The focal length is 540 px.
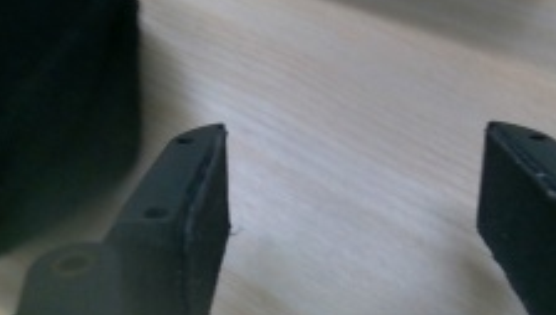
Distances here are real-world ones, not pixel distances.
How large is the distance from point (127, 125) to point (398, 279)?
0.256 feet

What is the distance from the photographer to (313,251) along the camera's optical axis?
0.122 metres

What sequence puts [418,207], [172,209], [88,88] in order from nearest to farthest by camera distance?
[172,209] < [418,207] < [88,88]

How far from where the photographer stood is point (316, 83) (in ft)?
0.459

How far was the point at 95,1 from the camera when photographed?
150mm

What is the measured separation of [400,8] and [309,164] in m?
0.053

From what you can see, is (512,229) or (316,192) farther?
(316,192)

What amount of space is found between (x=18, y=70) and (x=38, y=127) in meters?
0.021

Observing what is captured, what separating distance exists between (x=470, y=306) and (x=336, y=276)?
0.094 ft

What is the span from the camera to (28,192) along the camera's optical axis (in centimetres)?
13.4

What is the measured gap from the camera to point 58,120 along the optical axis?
0.140 m

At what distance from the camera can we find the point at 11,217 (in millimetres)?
132

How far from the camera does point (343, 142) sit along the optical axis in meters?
0.132

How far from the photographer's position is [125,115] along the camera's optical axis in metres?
0.143

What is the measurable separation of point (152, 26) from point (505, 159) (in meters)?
0.108

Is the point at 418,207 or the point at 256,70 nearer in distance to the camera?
the point at 418,207

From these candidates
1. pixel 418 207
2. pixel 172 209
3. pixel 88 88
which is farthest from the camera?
pixel 88 88

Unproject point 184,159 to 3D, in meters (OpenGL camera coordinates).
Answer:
(-0.014, 0.000, -0.085)

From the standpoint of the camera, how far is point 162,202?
0.074 m

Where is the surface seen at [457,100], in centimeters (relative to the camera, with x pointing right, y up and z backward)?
(4.5, 1.4, -13.2)

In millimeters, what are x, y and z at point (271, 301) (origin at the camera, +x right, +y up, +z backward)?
(-1, -31, -119)

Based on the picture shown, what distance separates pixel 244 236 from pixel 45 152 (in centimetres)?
5.5

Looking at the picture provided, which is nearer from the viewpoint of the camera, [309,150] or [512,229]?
[512,229]
